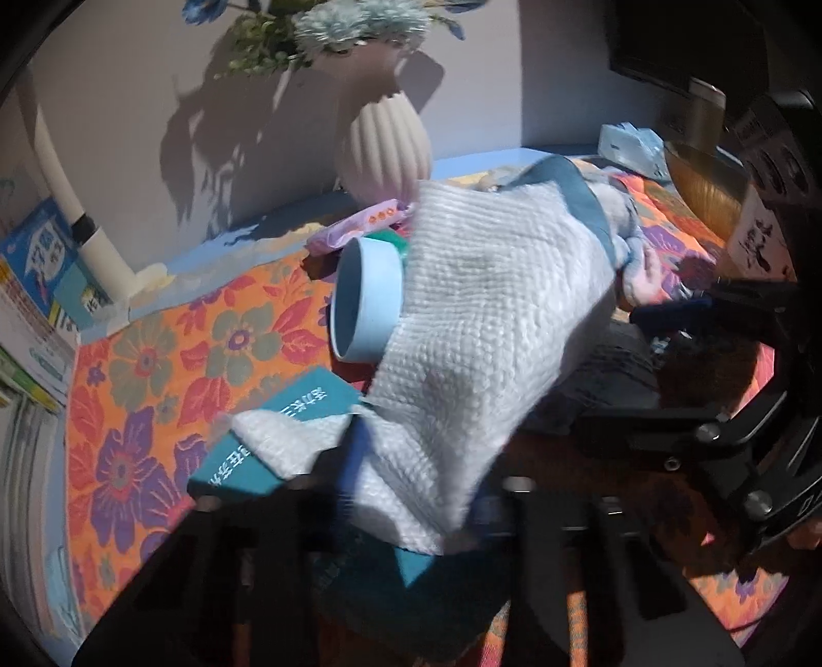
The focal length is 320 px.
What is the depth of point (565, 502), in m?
0.072
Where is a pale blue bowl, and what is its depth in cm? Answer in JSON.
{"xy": [366, 302], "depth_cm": 13.6}
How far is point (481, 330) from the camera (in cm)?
10.7
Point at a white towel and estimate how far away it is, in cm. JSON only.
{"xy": [509, 295], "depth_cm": 10.8}
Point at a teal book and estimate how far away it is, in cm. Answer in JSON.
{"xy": [232, 475], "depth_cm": 9.9}
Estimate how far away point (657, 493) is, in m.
0.107
